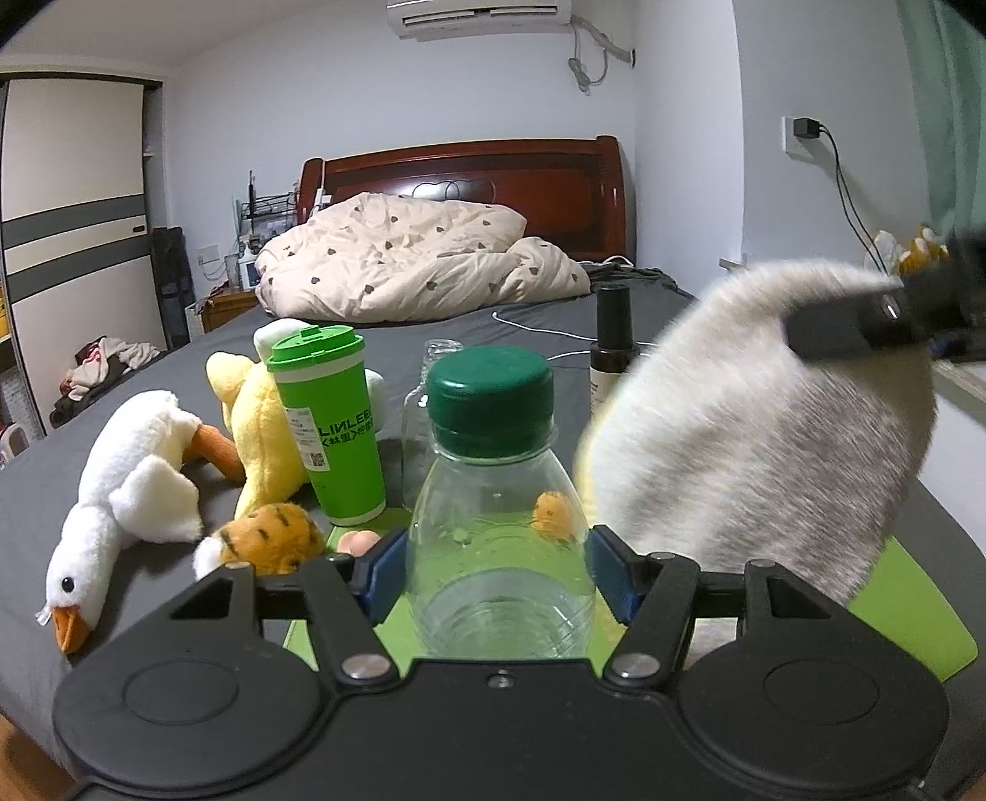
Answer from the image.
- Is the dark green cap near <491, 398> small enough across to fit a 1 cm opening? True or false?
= False
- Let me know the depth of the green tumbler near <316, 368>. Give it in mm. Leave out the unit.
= 344
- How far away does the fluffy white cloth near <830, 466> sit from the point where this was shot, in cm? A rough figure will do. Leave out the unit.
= 13
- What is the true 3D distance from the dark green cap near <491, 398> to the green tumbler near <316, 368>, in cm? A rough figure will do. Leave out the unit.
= 28
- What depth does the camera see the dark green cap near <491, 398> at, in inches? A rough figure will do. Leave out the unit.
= 4
